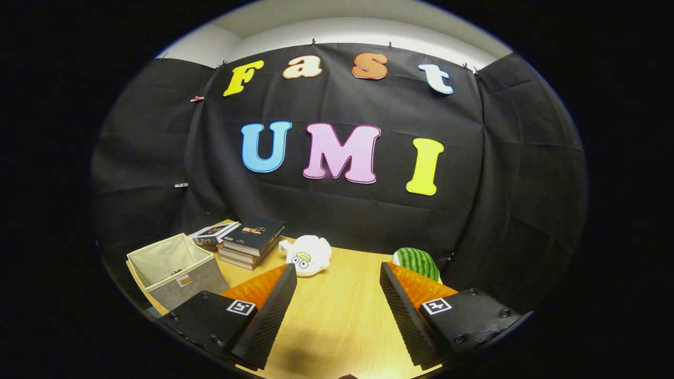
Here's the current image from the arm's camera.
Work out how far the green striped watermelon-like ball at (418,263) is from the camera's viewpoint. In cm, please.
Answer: approximately 46.2 centimeters
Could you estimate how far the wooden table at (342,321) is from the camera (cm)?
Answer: approximately 35.0 centimeters
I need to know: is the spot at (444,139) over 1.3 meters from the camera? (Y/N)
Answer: N
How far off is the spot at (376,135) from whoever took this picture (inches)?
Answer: approximately 30.7 inches
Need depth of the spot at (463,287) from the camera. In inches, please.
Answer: approximately 30.1 inches
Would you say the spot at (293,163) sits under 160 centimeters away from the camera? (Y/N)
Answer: Y
